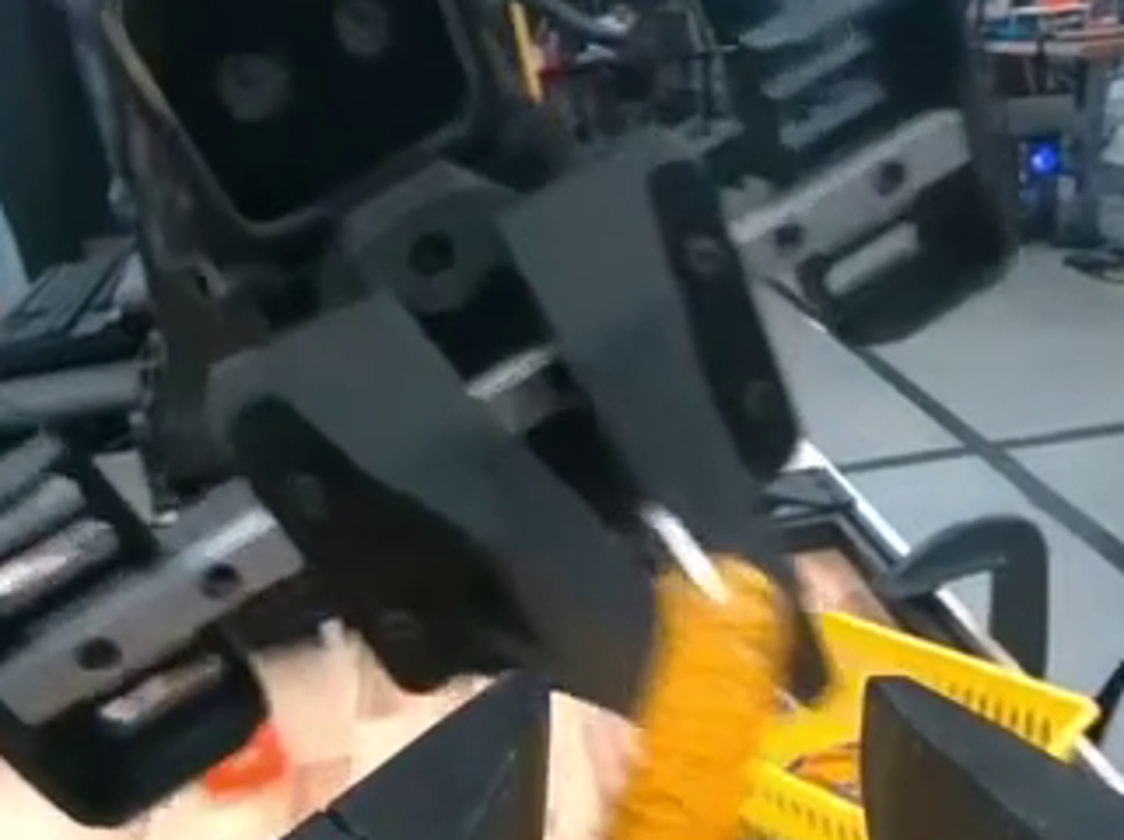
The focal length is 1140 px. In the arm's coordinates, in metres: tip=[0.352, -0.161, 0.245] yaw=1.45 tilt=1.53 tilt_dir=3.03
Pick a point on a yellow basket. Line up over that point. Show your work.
Yellow basket: at (803, 813)
Spot straight below the gripper: (726, 713)
Offset right in the image ≈ 0.040 m
Offset up in the image ≈ 0.257 m (measured in the arm's xy plane; from this camera angle, the point appears below the landing spot)
Image right, in the arm's axes = (cos(yaw), sin(yaw)) = (cos(1.45), sin(1.45)) = (0.121, 0.993)
Image up, in the arm's axes = (-sin(yaw), cos(yaw)) = (-0.993, 0.121)
Move = offset right × image right + offset up × image up = 0.040 × (0.121, 0.993) + 0.257 × (-0.993, 0.121) = (-0.250, 0.071) m
New position = tip + move = (0.352, -0.161) + (-0.250, 0.071) = (0.102, -0.090) m
Distance to move = √((-0.250)² + 0.071²) = 0.260 m
Lined up before moving (within 0.02 m)? 0.260 ≥ 0.02, so no
